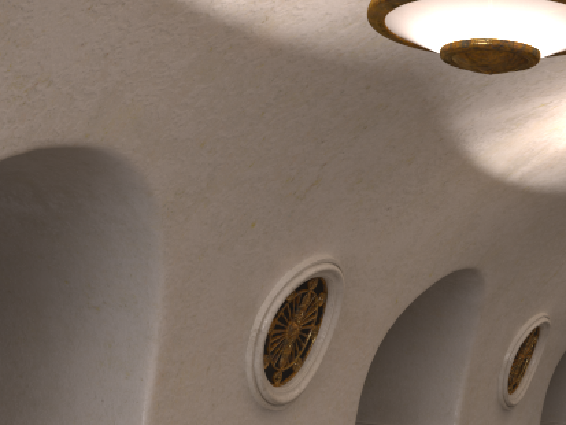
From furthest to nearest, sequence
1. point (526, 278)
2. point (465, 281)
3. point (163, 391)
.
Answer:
point (526, 278) → point (465, 281) → point (163, 391)

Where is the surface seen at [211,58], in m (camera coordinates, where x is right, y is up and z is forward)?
(-0.36, 0.78, 6.35)

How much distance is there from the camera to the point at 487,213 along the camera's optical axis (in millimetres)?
10703

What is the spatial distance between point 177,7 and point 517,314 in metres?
8.51

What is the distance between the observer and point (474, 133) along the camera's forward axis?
29.5 feet

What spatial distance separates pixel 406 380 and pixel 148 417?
5.98m

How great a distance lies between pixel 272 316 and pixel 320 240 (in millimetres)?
667

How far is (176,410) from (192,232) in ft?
4.18

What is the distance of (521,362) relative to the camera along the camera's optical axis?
47.0 ft

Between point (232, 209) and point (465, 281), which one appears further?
point (465, 281)

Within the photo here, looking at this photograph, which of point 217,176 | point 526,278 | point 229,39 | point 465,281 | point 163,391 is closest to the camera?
point 229,39

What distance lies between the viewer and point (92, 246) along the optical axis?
295 inches

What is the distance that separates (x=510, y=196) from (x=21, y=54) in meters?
6.14

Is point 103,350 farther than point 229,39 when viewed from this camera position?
Yes

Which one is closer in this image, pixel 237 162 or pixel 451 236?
pixel 237 162

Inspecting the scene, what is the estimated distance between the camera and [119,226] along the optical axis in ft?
23.8

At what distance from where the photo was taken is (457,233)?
34.8ft

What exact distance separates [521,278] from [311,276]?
461 cm

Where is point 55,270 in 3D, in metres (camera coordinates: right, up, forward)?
(-1.45, -0.37, 7.74)

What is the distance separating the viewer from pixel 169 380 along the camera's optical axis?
7.77m

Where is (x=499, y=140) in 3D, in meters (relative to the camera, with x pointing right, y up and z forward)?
(1.65, 0.54, 9.33)

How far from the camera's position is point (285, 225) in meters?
8.27

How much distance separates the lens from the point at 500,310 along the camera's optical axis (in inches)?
510
